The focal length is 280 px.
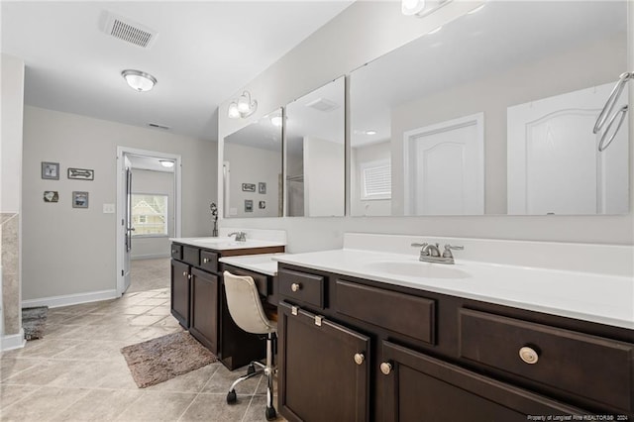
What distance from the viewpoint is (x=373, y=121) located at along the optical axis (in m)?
1.74

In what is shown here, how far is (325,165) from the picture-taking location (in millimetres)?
2111

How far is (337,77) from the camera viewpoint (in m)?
1.96

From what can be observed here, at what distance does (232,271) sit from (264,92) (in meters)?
1.78

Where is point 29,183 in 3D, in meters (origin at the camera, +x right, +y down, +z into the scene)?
(-3.63, -0.34, 3.53)

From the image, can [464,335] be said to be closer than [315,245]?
Yes

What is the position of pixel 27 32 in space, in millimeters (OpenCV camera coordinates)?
(-2219, -1369, 2143)

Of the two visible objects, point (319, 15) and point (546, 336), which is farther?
point (319, 15)

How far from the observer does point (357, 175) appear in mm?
1859

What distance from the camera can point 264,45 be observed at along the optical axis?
2.31 metres

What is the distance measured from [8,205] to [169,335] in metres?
1.80

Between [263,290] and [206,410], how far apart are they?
77 cm

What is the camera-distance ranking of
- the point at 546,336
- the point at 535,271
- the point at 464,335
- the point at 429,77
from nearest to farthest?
the point at 546,336, the point at 464,335, the point at 535,271, the point at 429,77

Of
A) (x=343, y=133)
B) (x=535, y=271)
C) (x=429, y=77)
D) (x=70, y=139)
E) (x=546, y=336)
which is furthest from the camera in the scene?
(x=70, y=139)

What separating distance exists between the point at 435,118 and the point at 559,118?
514 millimetres

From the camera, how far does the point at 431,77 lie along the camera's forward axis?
1.46m

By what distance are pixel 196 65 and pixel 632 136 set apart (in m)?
2.98

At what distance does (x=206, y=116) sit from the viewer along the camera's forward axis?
155 inches

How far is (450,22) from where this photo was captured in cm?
135

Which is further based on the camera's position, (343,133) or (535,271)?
(343,133)

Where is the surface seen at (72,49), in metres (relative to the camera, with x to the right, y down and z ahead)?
(-2.05, -1.36, 2.35)

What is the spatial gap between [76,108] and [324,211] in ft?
12.5

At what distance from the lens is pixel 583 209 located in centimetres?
101
